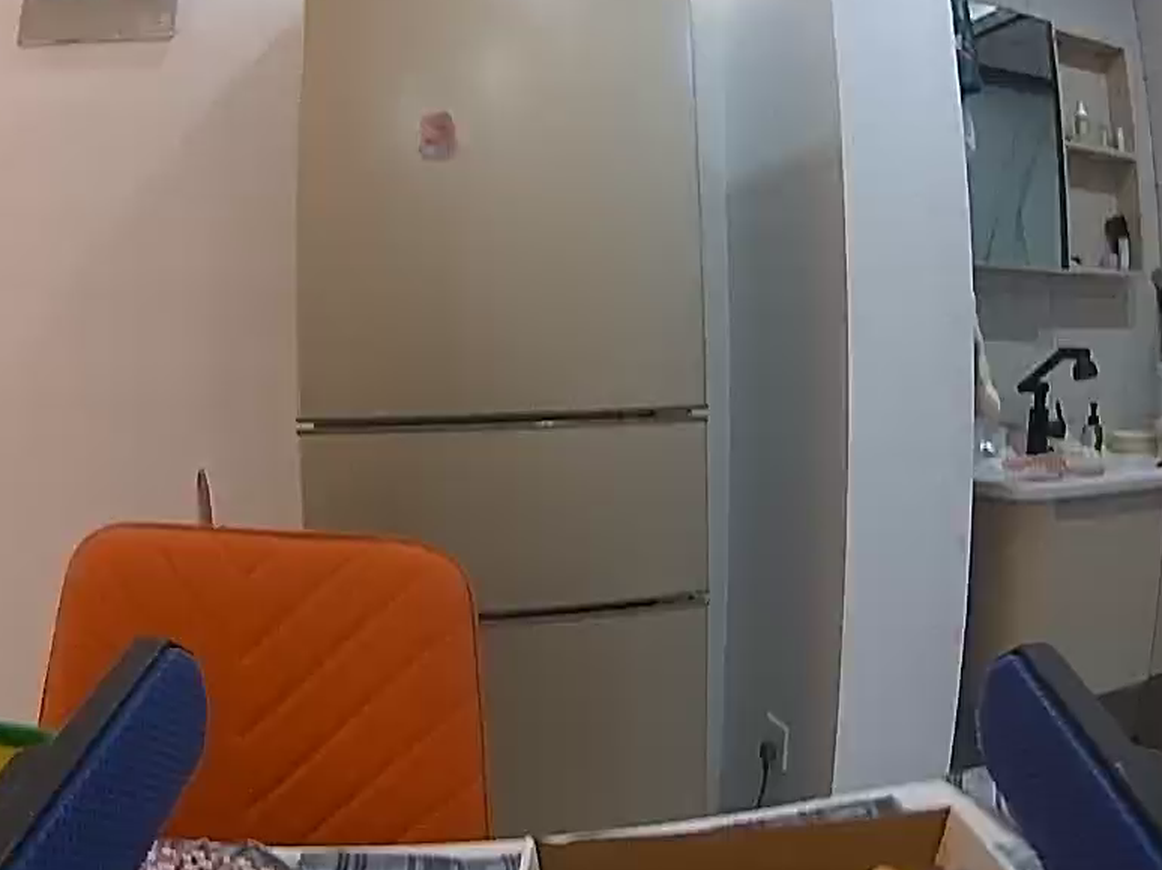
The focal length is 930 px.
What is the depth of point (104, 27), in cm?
145.2
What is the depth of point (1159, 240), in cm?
200.0
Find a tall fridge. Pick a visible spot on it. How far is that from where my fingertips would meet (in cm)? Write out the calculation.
Where the fingertips would meet: at (584, 619), depth ~ 13.1 cm
Tall fridge: at (502, 315), depth ~ 112.3 cm
Ahead = object depth - fingertip depth = 112.3 - 13.1 = 99.2 cm
Right of the fingertips ~ -10.2 cm
Down from the fingertips ~ -11.2 cm
Distance = sqrt(ahead**2 + right**2 + down**2) = sqrt(99.2**2 + (-10.2)**2 + (-11.2)**2) = 100.3 cm
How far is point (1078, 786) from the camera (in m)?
0.08
